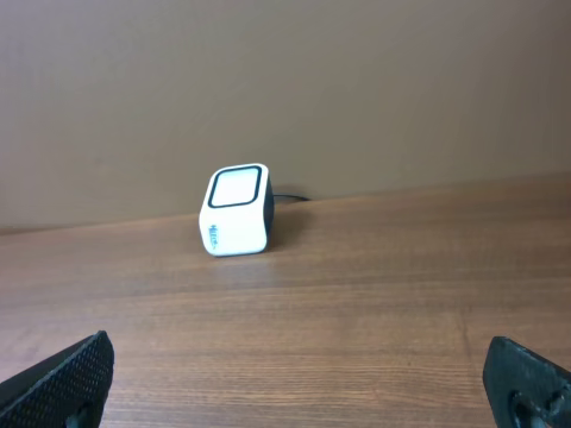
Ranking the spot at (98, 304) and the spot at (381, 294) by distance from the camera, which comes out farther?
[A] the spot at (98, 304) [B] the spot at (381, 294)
[A] the spot at (98, 304)
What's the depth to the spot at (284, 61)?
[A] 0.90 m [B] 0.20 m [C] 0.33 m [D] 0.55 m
[D] 0.55 m
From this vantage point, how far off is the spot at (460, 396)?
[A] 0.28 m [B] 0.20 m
[A] 0.28 m
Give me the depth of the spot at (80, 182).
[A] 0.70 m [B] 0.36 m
[A] 0.70 m
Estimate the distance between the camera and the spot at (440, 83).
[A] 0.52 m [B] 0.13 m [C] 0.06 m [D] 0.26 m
[A] 0.52 m
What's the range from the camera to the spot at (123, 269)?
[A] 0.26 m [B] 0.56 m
[B] 0.56 m
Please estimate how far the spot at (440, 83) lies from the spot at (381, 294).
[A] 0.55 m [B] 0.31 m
[B] 0.31 m
